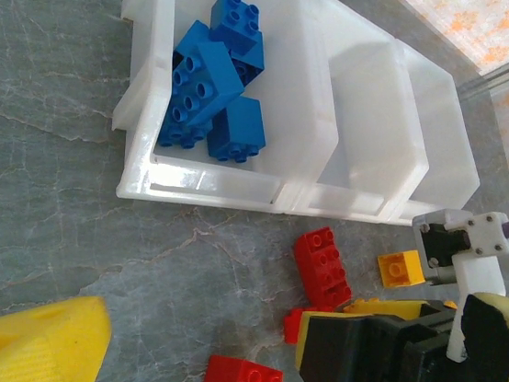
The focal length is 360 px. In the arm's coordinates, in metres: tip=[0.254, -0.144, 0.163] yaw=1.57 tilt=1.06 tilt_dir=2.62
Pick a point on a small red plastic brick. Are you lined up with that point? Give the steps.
Small red plastic brick: at (232, 378)
Spot straight below the gripper: (106, 324)
Gap right in the picture ≈ 0.064 m
Gap up in the picture ≈ -0.029 m
Picture right, in the arm's axes = (cos(yaw), sin(yaw)) = (cos(1.57), sin(1.57)) = (0.001, 1.000)
Picture up, in the arm's axes = (-sin(yaw), cos(yaw)) = (-1.000, 0.001)
Move = gap right * picture right + gap up * picture up = 0.064 * (0.001, 1.000) + (-0.029) * (-1.000, 0.001) = (0.029, 0.064) m
New position = tip + move = (0.254, -0.144) + (0.029, 0.064) = (0.283, -0.080) m
Length of the move = sqrt(0.029^2 + 0.064^2) = 0.070 m
Lined up (within 0.02 m)? 0.070 >= 0.02, so no
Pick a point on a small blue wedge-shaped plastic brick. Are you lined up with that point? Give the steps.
Small blue wedge-shaped plastic brick: at (206, 82)
Spot straight below the gripper: (106, 324)
Gap right in the picture ≈ 0.009 m
Gap up in the picture ≈ 0.122 m
Picture right, in the arm's axes = (cos(yaw), sin(yaw)) = (cos(1.57), sin(1.57)) = (0.001, 1.000)
Picture up, in the arm's axes = (-sin(yaw), cos(yaw)) = (-1.000, 0.001)
Move = gap right * picture right + gap up * picture up = 0.009 * (0.001, 1.000) + 0.122 * (-1.000, 0.001) = (-0.122, 0.009) m
New position = tip + move = (0.254, -0.144) + (-0.122, 0.009) = (0.132, -0.135) m
Length of the move = sqrt((-0.122)^2 + 0.009^2) = 0.122 m
Lined up (within 0.02 m)? 0.122 >= 0.02, so no
